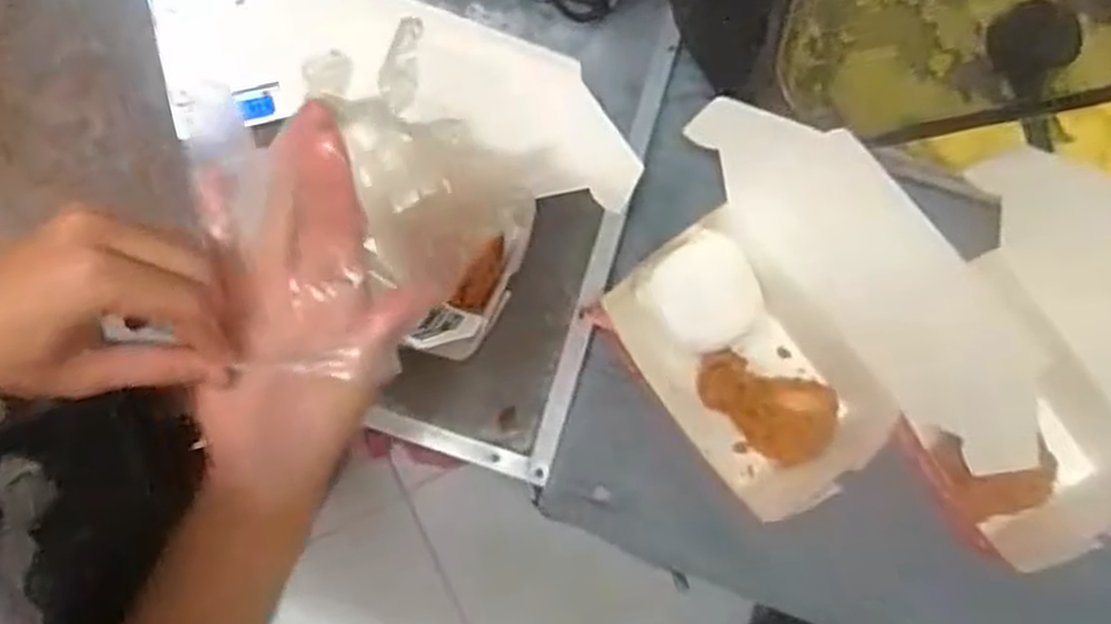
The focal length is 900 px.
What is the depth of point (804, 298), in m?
0.505
